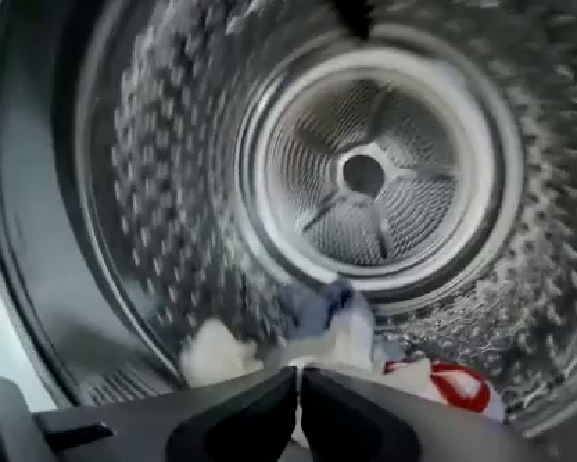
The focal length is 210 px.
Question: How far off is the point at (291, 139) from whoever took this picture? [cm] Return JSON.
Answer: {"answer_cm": 46.0}

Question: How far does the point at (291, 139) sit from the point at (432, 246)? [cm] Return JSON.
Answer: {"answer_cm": 38.1}

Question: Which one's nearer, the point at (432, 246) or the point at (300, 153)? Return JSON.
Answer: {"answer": "point at (432, 246)"}

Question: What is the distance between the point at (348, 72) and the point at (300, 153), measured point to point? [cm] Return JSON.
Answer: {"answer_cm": 20.6}

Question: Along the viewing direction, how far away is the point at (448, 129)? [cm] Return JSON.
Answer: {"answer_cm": 33.7}

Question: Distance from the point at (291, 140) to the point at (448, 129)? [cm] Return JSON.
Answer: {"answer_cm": 32.6}

